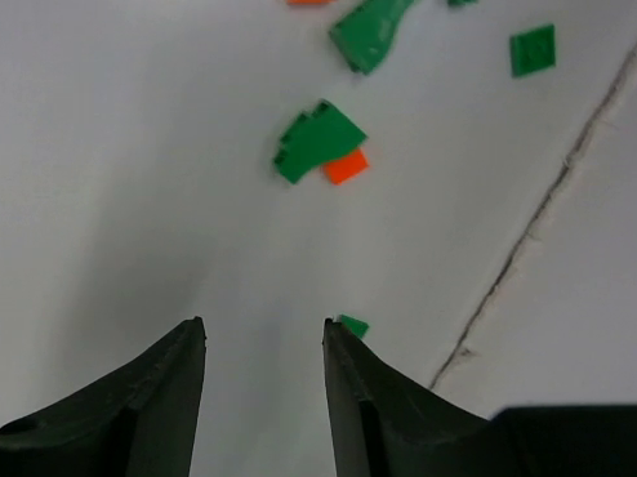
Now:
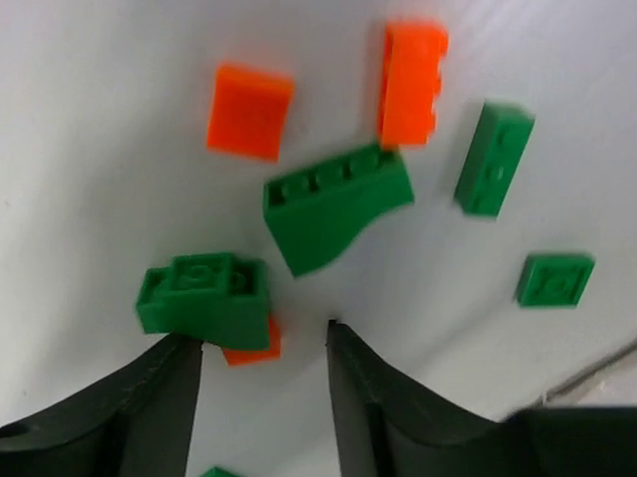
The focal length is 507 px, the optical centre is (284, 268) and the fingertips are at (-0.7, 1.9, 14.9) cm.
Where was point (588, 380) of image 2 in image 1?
[590, 130]
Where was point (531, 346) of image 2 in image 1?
[537, 114]
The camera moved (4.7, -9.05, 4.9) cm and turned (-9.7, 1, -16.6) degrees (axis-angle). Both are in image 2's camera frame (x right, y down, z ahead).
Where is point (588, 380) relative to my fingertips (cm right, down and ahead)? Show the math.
In image 1: (590, 130)
Lens distortion: small
Corrected for the turn = (590, 130) rotated by (9.7, -1, 16.6) degrees = (632, 134)
Parallax in y = 134 - 380 = -246 px
Pixels from centre = 134 - 268 = -134 px
Depth = (focal length * move down - pixels from centre * move ahead) / parallax = (507 * (-9.05) - (-134) * 4.9) / (-246) = (-4588.35 - (-656.6)) / (-246) = -3931.75 / (-246) = 16.0 cm
Right of the camera = (x - centre x) * depth / focal length = (588 - 284) * 16.0 / 507 = 9.6 cm
Down from the camera = (y - centre y) * depth / focal length = (380 - 268) * 16.0 / 507 = 3.5 cm
Offset = (right, down, depth) - fingertips = (9.6, 3.5, 16.0) - (-0.7, 1.9, 14.9) = (10.3, 1.6, 1.1) cm
Between the fingers? no
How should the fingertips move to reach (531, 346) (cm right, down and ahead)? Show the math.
In image 1: (537, 114)
Lens distortion: small
Corrected for the turn = (537, 114) rotated by (9.7, -1, 16.6) degrees = (587, 101)
Parallax in y = 101 - 346 = -245 px
Pixels from centre = 101 - 268 = -167 px
Depth = (focal length * move down - pixels from centre * move ahead) / parallax = (507 * (-9.05) - (-167) * 4.9) / (-245) = (-4588.35 - (-818.3)) / (-245) = -3770.05 / (-245) = 15.4 cm
Right of the camera = (x - centre x) * depth / focal length = (531 - 284) * 15.4 / 507 = 7.5 cm
Down from the camera = (y - centre y) * depth / focal length = (346 - 268) * 15.4 / 507 = 2.4 cm
Offset = (right, down, depth) - fingertips = (7.5, 2.4, 15.4) - (-0.7, 1.9, 14.9) = (8.2, 0.5, 0.5) cm
Between the fingers? no
